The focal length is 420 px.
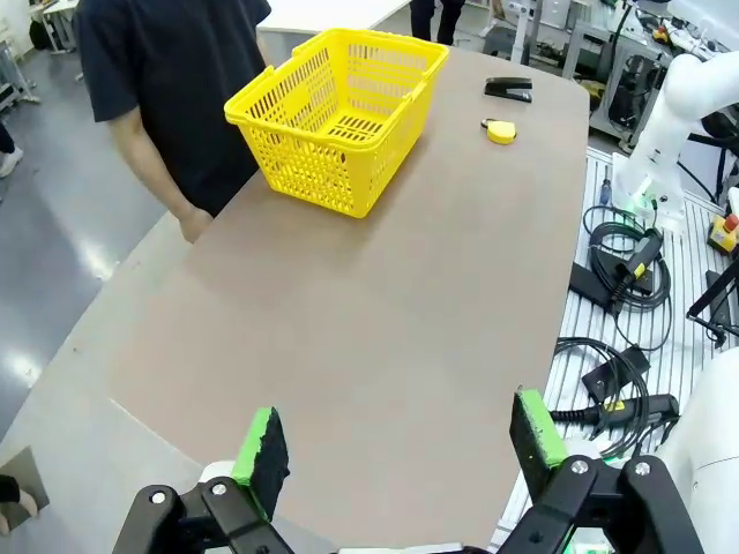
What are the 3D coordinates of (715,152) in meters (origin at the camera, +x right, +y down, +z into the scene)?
(2.330, -0.971, 2.051)

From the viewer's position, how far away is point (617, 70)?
1839 millimetres

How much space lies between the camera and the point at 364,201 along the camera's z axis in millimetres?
641

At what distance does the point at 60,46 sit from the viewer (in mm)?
3240

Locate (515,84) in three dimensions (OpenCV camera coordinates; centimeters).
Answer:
(33.9, -50.7, 88.2)

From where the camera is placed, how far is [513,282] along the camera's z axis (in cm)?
62.6

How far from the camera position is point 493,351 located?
0.56 m

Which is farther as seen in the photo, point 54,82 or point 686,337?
point 54,82

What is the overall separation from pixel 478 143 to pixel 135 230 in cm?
180.3

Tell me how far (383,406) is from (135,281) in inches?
63.31

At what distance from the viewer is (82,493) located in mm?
1193

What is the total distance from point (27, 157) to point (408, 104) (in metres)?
3.41

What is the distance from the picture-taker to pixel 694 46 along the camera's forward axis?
1539 mm

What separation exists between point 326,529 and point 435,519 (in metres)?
0.13

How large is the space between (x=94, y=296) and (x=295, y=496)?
174.7 cm

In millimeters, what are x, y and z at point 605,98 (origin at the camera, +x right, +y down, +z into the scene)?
(1411, -1200, 2088)

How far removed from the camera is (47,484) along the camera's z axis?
3.898ft

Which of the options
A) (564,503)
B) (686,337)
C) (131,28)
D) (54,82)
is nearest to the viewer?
(564,503)

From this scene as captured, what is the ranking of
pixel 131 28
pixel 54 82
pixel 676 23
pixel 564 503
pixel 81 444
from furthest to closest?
pixel 54 82 > pixel 676 23 > pixel 81 444 > pixel 131 28 > pixel 564 503

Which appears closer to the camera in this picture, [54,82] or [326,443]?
[326,443]

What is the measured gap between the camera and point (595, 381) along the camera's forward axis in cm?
68.0

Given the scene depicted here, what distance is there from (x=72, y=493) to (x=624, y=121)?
362.0 centimetres

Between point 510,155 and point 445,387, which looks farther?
point 510,155
